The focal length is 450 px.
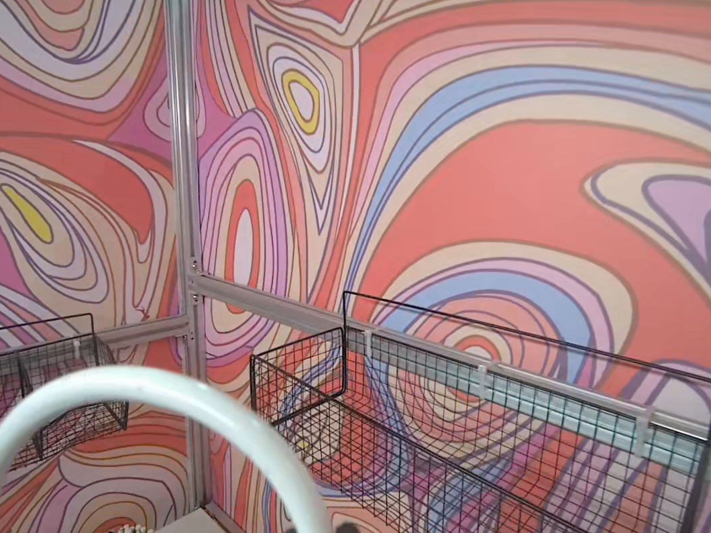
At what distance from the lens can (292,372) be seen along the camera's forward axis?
0.737 meters

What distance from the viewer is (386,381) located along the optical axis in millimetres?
611

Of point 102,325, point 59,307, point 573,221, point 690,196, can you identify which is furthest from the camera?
point 102,325

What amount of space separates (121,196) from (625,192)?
0.740 m

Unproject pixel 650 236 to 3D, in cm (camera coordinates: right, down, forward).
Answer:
(24.8, -2.2, 40.8)

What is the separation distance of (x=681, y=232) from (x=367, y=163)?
13.52 inches

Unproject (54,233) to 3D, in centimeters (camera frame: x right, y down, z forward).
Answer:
(-49.1, -4.9, 69.6)

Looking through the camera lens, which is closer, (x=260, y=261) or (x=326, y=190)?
(x=326, y=190)

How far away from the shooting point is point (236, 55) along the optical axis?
0.748m

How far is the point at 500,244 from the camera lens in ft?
1.635

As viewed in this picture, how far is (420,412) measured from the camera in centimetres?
57.8

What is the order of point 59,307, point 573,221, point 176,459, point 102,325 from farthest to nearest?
1. point 176,459
2. point 102,325
3. point 59,307
4. point 573,221

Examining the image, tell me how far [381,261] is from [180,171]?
464 millimetres

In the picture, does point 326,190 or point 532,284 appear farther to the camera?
point 326,190

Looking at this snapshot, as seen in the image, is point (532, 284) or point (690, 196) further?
point (532, 284)

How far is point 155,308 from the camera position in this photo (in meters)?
0.837

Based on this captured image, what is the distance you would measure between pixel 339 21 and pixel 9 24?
0.478 meters

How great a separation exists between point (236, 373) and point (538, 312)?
571mm

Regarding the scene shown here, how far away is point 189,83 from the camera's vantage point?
82.4 centimetres

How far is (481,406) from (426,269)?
162 mm

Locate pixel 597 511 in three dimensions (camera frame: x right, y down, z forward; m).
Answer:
(0.233, 0.223, 0.446)

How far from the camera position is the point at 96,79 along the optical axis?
2.382 ft

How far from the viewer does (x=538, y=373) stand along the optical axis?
1.563ft
